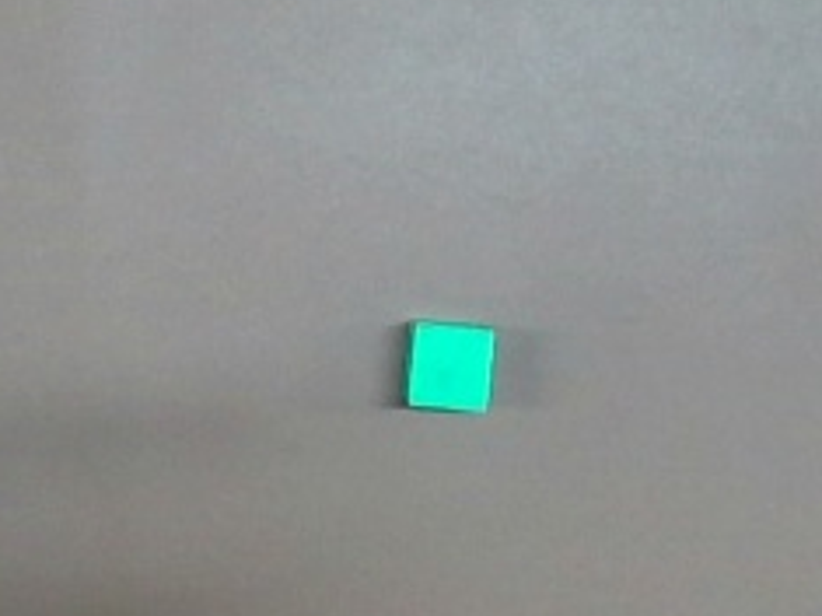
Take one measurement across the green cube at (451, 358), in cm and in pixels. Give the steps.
Real span: about 3.8 cm
Endpoints: (447, 411), (454, 324)
Span in the image = sqrt((454 - 447)^2 + (411 - 324)^2) = 87 px
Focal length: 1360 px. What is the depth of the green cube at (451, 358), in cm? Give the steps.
Depth = focal length * real span / span in the image = 1360 * 3.8 / 87 = 59.4 cm
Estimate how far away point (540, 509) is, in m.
0.637
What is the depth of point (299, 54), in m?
0.599
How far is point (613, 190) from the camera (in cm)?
61.0
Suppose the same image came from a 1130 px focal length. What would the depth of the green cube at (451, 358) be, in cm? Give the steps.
Depth = focal length * real span / span in the image = 1130 * 3.8 / 87 = 49.4 cm
